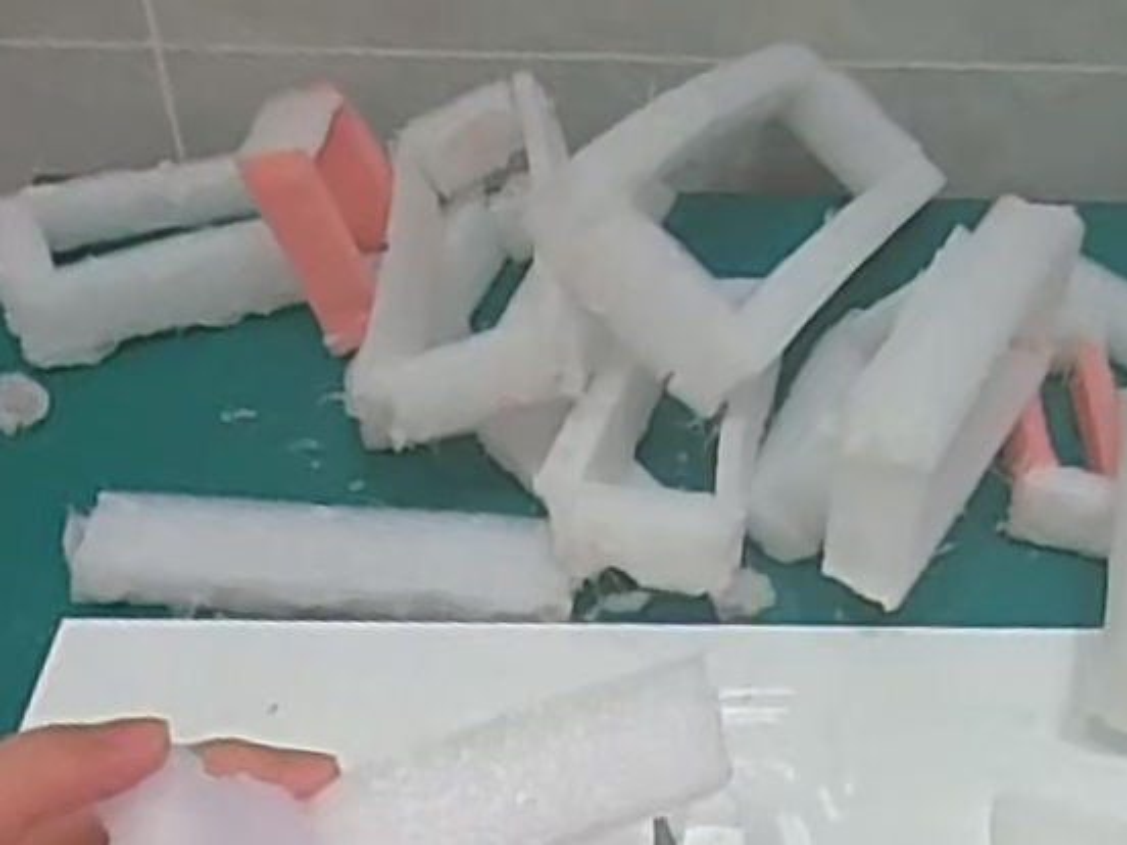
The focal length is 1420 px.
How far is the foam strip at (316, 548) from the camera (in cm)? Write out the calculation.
Opposite edges: (62, 544), (567, 577)
Actual size ≈ 17.0 cm
Apparent size = √((567 - 62)² + (577 - 544)²) = 506 px
Depth = focal length × actual size / apparent size = 1420 × 17.0 / 506 = 47.7 cm
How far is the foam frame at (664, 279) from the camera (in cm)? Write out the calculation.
Opposite edges: (860, 86), (611, 334)
Actual size ≈ 13.9 cm
Apparent size = √((860 - 611)² + (334 - 86)²) = 351 px
Depth = focal length × actual size / apparent size = 1420 × 13.9 / 351 = 56.2 cm
